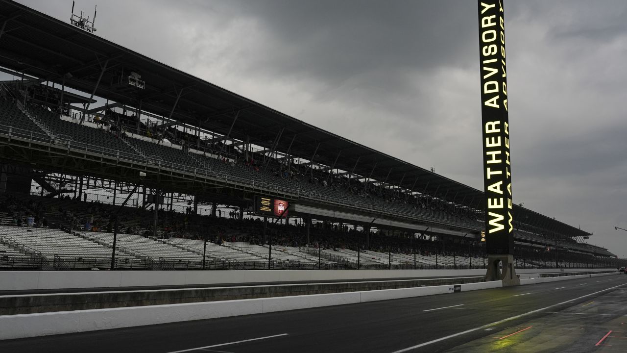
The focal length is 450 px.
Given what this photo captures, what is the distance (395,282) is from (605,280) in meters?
44.4

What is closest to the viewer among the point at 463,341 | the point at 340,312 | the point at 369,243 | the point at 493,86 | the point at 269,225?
the point at 463,341

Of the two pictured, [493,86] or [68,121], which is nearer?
[68,121]

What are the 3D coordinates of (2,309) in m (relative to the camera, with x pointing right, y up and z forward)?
(-8.63, -3.69, 12.46)

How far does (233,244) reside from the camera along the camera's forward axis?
38.7 m

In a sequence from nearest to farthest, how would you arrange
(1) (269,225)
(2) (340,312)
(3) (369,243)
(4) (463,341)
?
(4) (463,341), (2) (340,312), (1) (269,225), (3) (369,243)

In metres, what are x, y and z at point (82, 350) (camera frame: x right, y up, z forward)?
(-4.55, -3.43, 8.84)

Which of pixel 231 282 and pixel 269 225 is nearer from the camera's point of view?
pixel 231 282

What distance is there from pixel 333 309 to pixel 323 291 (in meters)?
5.86

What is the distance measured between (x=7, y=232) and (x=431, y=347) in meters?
24.4

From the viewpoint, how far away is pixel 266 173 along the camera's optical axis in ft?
160

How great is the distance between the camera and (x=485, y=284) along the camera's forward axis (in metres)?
34.7

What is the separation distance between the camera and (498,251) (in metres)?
38.4

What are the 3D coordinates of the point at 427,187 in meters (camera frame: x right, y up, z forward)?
(19.47, -1.80, 76.75)

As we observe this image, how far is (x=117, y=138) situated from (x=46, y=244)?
467 inches

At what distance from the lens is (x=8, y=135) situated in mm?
24734

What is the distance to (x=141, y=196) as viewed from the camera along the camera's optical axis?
57500 millimetres

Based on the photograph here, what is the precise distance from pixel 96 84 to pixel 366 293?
26.5 metres

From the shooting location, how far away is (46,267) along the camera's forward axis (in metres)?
22.8

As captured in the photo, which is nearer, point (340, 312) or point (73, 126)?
point (340, 312)

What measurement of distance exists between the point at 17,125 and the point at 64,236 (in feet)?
23.6

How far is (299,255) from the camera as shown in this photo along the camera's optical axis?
1638 inches

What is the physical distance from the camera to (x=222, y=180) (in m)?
35.9
